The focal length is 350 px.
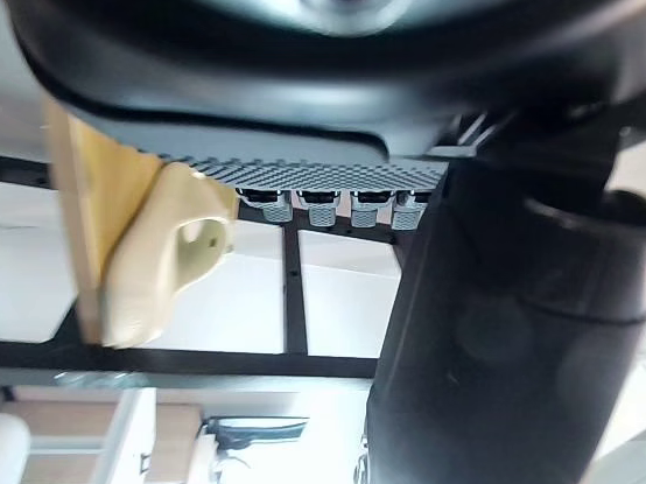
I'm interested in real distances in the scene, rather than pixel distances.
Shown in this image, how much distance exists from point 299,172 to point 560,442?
0.203 ft

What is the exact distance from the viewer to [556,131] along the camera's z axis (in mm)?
45

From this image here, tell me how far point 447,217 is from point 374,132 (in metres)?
0.018

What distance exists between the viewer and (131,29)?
1.62 inches

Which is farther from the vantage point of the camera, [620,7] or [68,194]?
[68,194]

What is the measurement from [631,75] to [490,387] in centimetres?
4.4

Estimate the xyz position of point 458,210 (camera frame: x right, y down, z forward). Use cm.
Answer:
(2.1, -0.5, 5.3)

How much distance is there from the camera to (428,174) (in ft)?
0.203

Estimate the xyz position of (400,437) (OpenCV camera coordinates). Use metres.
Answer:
(0.014, 0.035, 0.059)

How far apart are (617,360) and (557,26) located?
0.042 m

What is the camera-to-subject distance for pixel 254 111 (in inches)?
1.90

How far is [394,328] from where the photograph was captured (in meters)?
0.063

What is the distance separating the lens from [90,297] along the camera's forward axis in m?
0.239

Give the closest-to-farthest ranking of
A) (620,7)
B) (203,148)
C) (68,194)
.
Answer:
(620,7) → (203,148) → (68,194)

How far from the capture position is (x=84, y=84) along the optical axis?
49 millimetres

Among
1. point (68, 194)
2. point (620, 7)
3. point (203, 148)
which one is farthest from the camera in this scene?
point (68, 194)

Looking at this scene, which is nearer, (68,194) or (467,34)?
(467,34)

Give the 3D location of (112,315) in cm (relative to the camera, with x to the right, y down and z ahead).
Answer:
(-14.1, 5.0, 24.5)

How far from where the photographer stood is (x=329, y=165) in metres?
0.062

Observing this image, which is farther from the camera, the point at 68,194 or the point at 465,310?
the point at 68,194

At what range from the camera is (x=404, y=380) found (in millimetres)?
59

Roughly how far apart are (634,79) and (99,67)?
65mm
